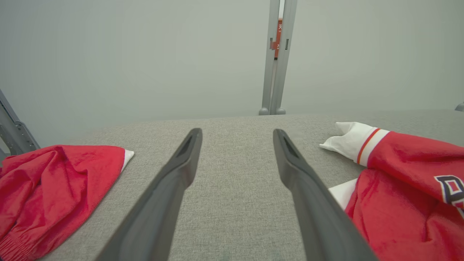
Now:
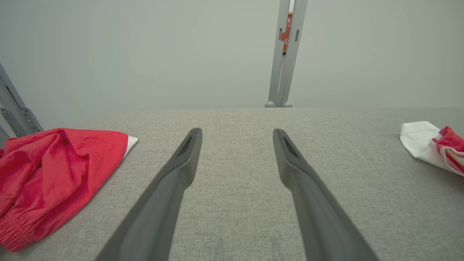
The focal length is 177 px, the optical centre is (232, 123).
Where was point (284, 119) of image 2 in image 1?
[276, 127]
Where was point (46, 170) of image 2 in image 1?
[46, 187]
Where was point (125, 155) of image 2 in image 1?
[122, 169]
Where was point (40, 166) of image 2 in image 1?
[39, 183]
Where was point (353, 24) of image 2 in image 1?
[340, 32]
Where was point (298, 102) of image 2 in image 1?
[291, 108]
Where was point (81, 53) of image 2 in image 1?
[75, 66]
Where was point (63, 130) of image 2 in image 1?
[61, 147]
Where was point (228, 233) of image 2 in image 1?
[224, 242]
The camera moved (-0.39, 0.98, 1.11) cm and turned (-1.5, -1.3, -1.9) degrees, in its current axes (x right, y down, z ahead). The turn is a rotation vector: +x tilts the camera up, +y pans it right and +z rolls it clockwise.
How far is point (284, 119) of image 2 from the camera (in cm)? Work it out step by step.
Same point in image 1: (276, 127)
Lens distortion: small
Without the rotation = (276, 127) rotated by (1.5, 1.3, 1.9) degrees = (280, 124)
Disparity in y = 124 - 119 = 5 px, too small to triangulate
Depth by eye ≈ 34.4 cm
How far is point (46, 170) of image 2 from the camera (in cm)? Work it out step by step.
Same point in image 1: (46, 187)
Lens distortion: too large to triangulate
Depth by eye ≈ 18.8 cm
